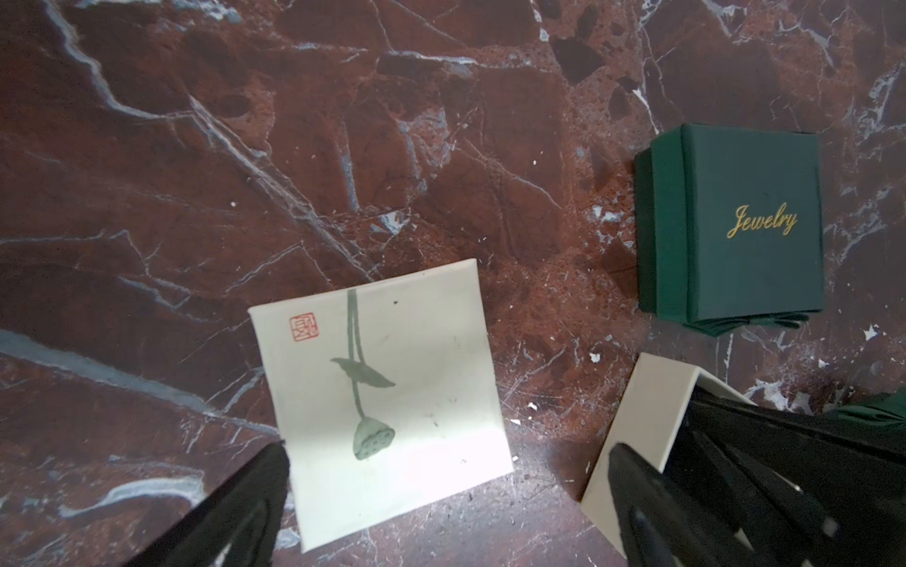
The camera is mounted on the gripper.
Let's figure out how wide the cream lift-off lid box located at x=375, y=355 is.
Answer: about 0.084 m
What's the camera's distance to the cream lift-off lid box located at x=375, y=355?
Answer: about 0.124 m
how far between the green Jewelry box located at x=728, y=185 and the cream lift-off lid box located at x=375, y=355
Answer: about 0.173 m
